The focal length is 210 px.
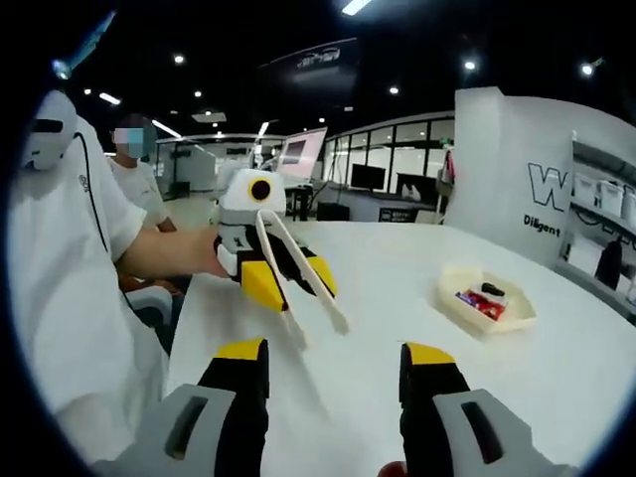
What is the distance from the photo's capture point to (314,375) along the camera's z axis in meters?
0.170

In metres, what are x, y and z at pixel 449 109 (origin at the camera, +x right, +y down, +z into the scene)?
(2.097, -2.409, 2.644)

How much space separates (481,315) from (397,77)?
3.769m

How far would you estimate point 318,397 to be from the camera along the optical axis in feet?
0.477

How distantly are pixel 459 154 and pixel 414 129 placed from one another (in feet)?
5.726

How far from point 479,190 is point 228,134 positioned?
548.5 centimetres

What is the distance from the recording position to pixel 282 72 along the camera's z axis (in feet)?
2.354

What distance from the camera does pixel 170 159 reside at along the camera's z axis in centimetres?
382.7

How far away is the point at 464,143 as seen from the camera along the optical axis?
2097mm

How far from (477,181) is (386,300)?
2.625m

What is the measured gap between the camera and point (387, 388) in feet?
0.518

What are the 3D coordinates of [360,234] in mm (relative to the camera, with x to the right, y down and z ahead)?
(100, -44, 676)

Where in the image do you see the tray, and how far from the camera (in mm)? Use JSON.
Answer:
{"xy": [467, 310], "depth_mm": 246}

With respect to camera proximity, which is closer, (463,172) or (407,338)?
(407,338)

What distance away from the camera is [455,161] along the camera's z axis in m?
2.283

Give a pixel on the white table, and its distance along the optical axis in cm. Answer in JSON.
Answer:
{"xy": [397, 289], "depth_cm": 34.3}

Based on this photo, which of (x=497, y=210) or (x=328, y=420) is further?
(x=497, y=210)

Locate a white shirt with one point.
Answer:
[70, 297]

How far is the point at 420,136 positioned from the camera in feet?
11.288

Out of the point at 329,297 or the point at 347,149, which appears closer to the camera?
the point at 329,297
